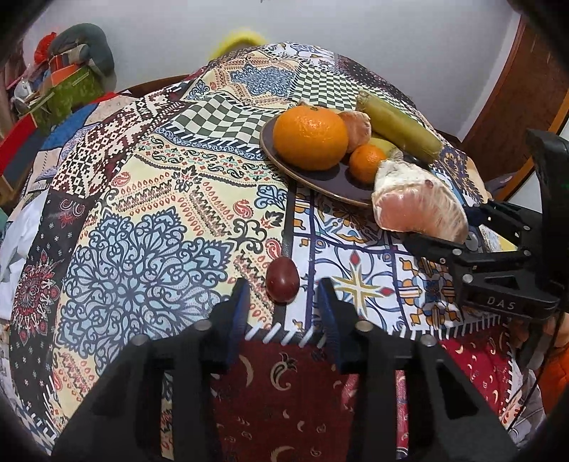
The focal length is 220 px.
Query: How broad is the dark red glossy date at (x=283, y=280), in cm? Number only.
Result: 1.9
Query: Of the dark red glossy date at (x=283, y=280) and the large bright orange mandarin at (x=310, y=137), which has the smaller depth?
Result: dark red glossy date
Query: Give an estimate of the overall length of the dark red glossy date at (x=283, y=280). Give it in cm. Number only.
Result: 2.9
